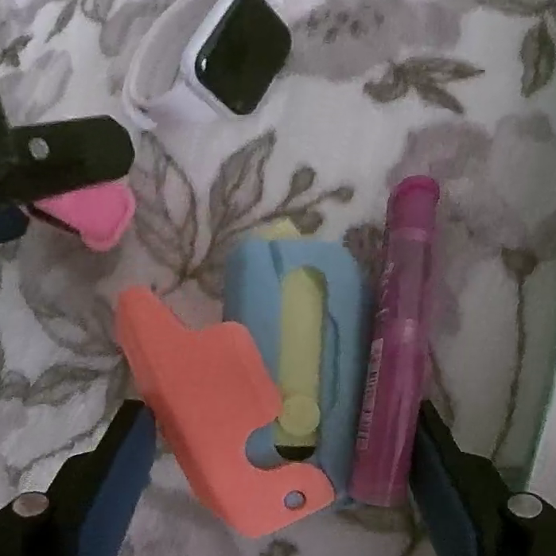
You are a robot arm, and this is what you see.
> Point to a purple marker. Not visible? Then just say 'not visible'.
[394, 341]
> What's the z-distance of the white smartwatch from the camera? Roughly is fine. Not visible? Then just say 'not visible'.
Close to 14 cm.
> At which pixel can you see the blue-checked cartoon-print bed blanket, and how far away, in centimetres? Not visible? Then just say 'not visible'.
not visible
